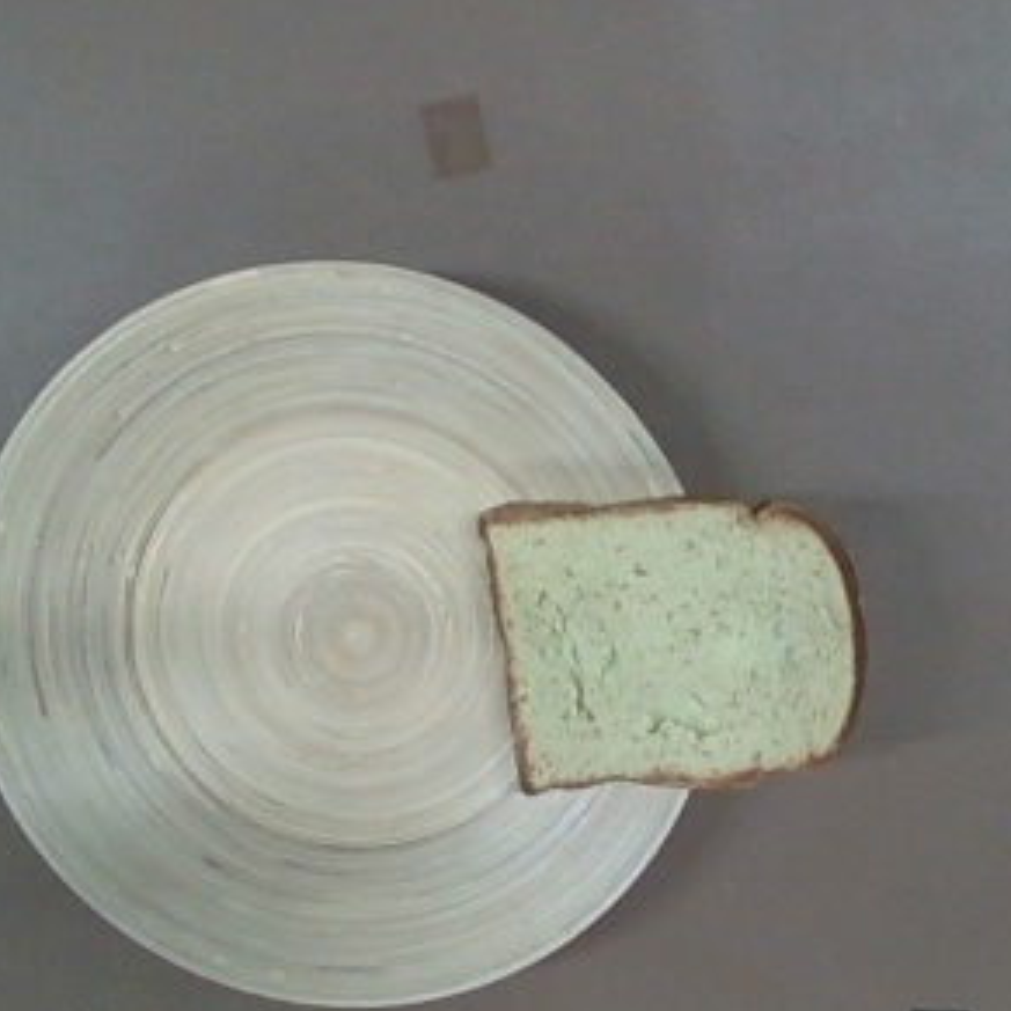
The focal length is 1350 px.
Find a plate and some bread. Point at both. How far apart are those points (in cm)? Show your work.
Plate: pixel (231, 627), depth ≈ 56.1 cm
Bread: pixel (686, 644), depth ≈ 50.6 cm
Difference across the image ≈ 18.6 cm
Depth difference = 56.1 - 50.6 = 5.5 cm
Distance = sqrt(difference across the image^2 + depth difference^2) = sqrt(18.6^2 + 5.5^2) = 19.4 cm
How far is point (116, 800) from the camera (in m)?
0.559
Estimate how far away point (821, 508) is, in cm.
55.0
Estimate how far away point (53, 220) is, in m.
0.549
